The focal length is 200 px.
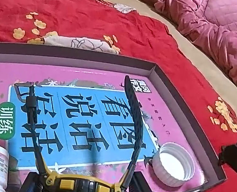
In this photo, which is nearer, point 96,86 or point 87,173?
point 87,173

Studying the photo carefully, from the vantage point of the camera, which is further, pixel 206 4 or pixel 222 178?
pixel 206 4

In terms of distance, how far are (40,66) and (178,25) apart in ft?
2.474

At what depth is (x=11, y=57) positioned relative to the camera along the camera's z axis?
0.238 meters

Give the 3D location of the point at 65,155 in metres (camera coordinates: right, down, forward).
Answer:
(-0.049, 0.055, 0.172)

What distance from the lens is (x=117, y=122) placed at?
0.766 feet

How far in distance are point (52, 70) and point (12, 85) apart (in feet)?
0.211

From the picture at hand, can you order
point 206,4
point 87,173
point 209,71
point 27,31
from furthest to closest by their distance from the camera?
1. point 206,4
2. point 209,71
3. point 27,31
4. point 87,173

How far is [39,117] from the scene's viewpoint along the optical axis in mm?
192

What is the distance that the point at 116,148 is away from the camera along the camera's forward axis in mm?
202

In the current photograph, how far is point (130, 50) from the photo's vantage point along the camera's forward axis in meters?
0.423

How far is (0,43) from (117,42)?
252mm

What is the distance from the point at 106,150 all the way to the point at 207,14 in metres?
0.875

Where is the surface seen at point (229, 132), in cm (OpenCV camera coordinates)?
(23.1, 6.4, 35.1)

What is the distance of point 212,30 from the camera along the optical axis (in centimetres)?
71.7

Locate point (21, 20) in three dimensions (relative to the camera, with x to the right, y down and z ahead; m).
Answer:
(-0.169, -0.147, 0.310)

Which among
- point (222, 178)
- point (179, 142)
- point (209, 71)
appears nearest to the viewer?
point (222, 178)

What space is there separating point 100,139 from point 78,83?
0.093m

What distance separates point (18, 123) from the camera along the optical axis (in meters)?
0.176

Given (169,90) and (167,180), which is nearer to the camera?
(167,180)

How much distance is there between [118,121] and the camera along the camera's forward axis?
23.5 cm

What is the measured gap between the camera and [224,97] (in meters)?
0.500

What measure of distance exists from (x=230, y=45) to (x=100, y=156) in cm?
71.5
